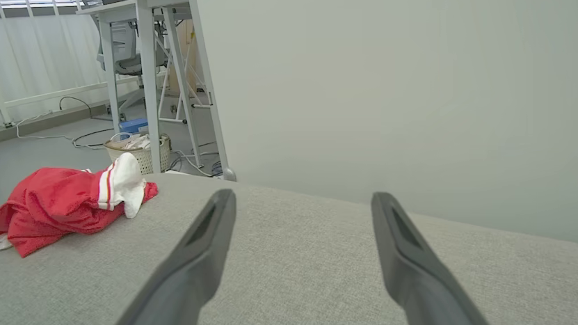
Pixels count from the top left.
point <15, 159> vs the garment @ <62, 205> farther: point <15, 159>
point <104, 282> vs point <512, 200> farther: point <512, 200>
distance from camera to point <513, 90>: 19.4 in
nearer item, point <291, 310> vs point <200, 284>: point <200, 284>
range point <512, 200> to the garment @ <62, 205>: 25.9 in
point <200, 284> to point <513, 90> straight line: 21.9 in
